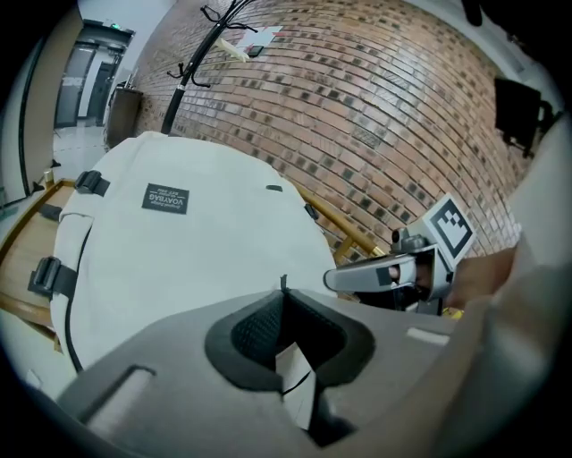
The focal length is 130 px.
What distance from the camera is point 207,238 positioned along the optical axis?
0.382ft

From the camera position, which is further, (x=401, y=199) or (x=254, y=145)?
(x=254, y=145)

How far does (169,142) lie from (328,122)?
0.604m

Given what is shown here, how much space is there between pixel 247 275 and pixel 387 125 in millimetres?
731

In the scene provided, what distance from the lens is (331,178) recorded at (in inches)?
22.27

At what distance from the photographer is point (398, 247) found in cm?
15.4

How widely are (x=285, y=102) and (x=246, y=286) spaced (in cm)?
78.1

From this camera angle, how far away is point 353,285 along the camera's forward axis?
0.447 feet

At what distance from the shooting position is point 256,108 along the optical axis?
57.9 centimetres

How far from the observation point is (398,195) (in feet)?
1.571

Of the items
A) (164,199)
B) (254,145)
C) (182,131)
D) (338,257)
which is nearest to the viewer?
(164,199)

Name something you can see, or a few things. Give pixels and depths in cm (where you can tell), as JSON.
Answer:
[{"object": "label", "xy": [164, 199], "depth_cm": 10.7}, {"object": "pale scrap", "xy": [294, 367]}]

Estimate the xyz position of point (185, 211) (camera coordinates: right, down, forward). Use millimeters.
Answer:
(-99, -15, 116)

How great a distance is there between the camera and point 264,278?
131 millimetres

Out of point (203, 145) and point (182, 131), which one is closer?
point (203, 145)

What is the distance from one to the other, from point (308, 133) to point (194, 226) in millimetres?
631

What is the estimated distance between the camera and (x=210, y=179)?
16.0cm

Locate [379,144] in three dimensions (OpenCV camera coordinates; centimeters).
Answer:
(40.0, -34.6, 45.0)
